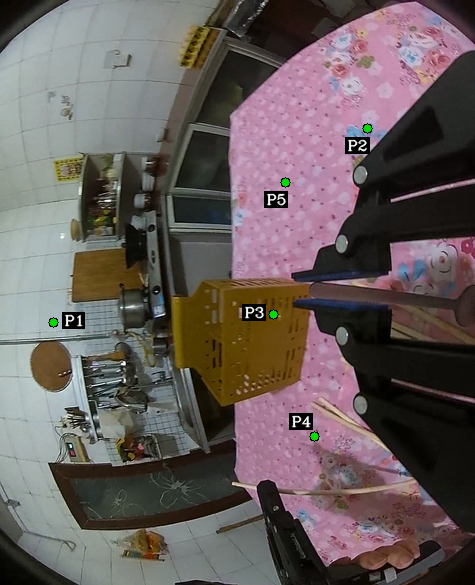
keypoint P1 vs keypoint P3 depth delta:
94.4 centimeters
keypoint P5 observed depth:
31.3 centimeters
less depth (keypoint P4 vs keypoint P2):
keypoint P2
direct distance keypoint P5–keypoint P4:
39.7 centimeters
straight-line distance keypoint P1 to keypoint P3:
169.7 centimeters
